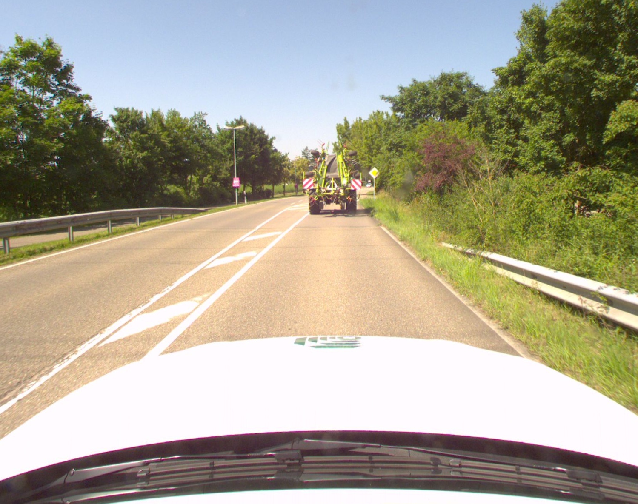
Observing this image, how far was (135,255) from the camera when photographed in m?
9.28

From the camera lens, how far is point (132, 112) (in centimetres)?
2710

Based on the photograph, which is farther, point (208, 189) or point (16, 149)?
point (208, 189)

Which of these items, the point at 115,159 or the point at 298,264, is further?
the point at 115,159

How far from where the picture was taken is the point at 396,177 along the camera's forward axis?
21818 millimetres

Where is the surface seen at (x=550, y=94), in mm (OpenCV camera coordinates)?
(5990, -3986, 10059)

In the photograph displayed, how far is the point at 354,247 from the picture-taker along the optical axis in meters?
9.58

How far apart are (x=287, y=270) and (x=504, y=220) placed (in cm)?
358

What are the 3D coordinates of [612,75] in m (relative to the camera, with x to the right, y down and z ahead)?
(6.56, -3.87, 8.63)

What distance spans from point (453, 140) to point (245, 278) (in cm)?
1300

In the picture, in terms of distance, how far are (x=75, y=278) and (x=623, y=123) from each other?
1020 centimetres

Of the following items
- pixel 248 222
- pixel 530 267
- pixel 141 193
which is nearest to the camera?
pixel 530 267

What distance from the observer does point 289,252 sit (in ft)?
29.4

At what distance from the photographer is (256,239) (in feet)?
37.5

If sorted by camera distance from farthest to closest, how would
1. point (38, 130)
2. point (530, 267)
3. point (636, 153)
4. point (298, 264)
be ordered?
point (38, 130) → point (636, 153) → point (298, 264) → point (530, 267)

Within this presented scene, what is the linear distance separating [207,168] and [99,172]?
17.9 m

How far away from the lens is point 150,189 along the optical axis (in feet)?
95.2

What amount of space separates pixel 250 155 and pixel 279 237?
43.2m

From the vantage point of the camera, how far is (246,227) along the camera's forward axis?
47.5 ft

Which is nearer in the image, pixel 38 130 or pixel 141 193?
pixel 38 130

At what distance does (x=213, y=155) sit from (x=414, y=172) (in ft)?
90.3

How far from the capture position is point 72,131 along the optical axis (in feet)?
63.5

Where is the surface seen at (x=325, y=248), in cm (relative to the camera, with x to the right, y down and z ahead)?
(16, -11, 953)
